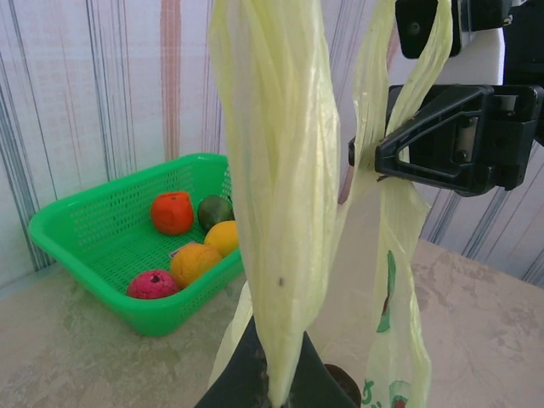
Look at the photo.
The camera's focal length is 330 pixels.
(1) Let me check the distance from the green avocado at (212, 211) to the red-orange fruit at (172, 212).
A. 2.7 in B. 4.8 in C. 8.5 in
Solution: A. 2.7 in
(2) The red-orange fruit at (172, 212) — how wide is it in reality?
A. 2.8 in B. 4.3 in
Solution: A. 2.8 in
(3) Looking at this photo, what's the depth of the pink-red fruit at (153, 284)?
A. 15.8 in B. 26.0 in C. 9.6 in D. 5.8 in
Solution: A. 15.8 in
